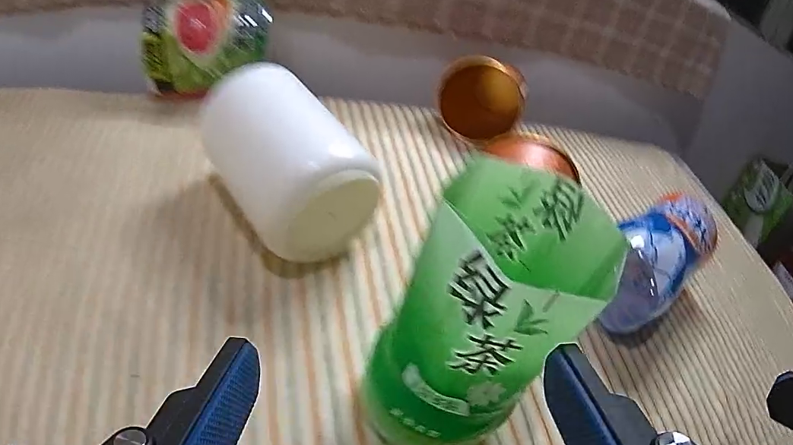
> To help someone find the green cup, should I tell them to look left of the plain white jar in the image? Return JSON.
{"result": "no"}
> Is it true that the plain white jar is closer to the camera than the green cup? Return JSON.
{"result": "no"}
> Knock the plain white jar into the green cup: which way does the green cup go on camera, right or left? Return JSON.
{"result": "right"}
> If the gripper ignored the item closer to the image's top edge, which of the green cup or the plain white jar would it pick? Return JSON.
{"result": "the green cup"}
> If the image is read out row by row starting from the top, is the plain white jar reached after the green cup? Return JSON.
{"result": "no"}
